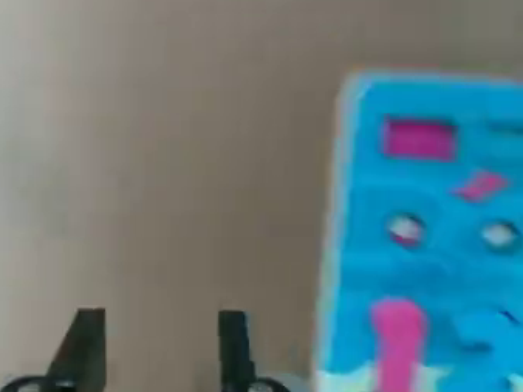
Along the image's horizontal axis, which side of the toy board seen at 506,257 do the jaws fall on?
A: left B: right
A

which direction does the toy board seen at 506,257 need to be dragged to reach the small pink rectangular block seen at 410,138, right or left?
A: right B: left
B

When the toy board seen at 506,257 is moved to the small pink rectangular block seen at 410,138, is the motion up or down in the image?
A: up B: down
A

